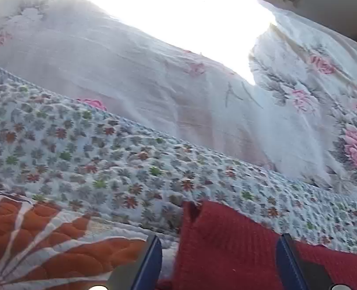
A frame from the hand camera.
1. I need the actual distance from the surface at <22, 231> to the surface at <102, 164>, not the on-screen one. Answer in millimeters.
123mm
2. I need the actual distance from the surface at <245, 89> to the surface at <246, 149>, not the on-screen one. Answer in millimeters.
174mm
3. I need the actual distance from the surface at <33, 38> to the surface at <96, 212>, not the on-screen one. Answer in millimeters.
572mm
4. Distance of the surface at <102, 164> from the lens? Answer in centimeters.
28.3cm
